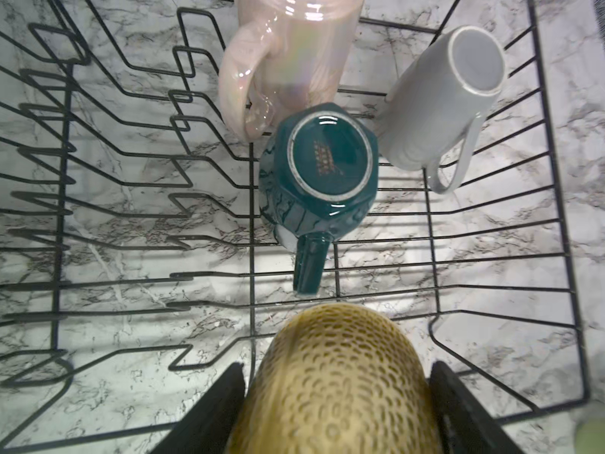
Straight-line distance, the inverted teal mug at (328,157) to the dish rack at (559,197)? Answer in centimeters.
Approximately 18.9 centimeters.

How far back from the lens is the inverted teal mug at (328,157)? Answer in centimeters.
Approximately 13.6 centimeters.

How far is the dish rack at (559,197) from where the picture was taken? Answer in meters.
Approximately 0.174 meters.

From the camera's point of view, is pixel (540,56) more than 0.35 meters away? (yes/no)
No.

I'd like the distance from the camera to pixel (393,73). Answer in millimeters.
Approximately 308 millimeters.

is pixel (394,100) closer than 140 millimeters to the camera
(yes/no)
No.

